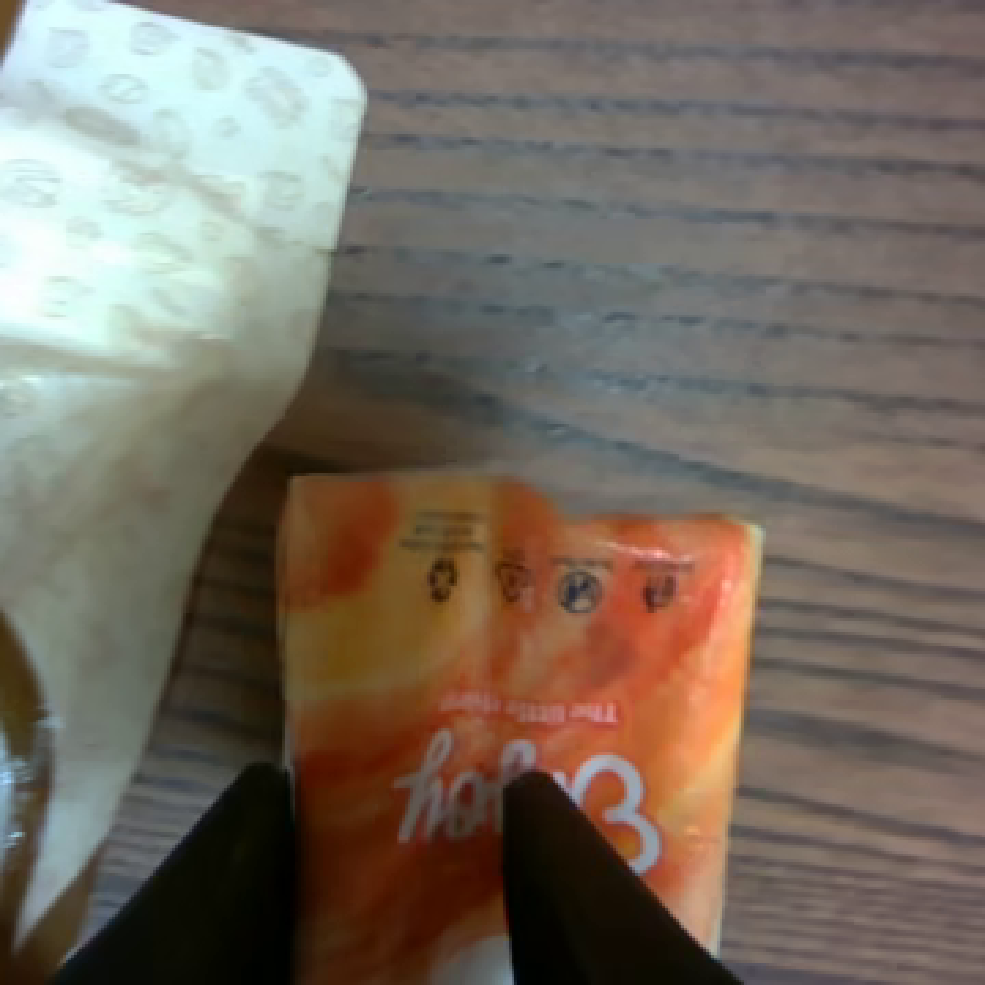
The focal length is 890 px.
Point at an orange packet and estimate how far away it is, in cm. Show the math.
Pixel: (515, 638)
Edges: (288, 729), (740, 729)
Size in the image = 740 - 288 = 452 px
Physical size ≈ 4.7 cm
Depth = focal length · physical size / size in the image = 890 · 4.7 / 452 = 9.3 cm
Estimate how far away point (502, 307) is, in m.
0.116
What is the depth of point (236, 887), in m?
0.069
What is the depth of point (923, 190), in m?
0.116
